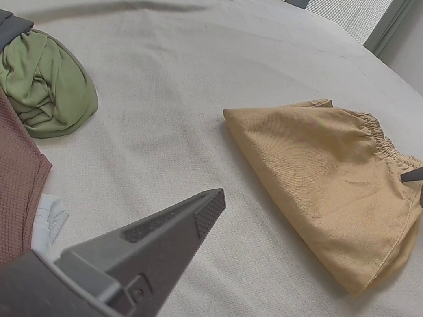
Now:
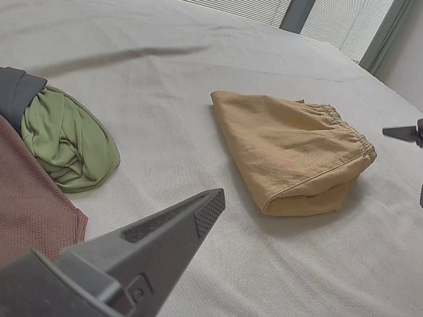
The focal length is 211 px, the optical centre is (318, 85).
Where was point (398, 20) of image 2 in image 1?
[405, 7]
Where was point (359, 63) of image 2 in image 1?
[364, 44]
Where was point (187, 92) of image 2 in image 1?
[181, 47]
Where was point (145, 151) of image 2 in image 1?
[126, 99]
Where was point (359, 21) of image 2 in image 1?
[365, 4]
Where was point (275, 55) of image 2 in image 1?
[278, 26]
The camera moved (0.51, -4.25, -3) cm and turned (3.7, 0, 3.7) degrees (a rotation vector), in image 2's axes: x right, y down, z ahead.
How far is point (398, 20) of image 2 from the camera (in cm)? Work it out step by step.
Same point in image 1: (405, 7)
Lens distortion: too large to triangulate
Estimated depth ≈ 195.5 cm
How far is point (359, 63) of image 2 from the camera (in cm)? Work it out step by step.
Same point in image 1: (364, 44)
Lens distortion: small
Corrected for the turn = (364, 44) rotated by (-3.7, 0, -3.7) degrees = (361, 55)
Parallax in y = 55 - 63 = -8 px, too small to triangulate
Estimated depth ≈ 211.2 cm
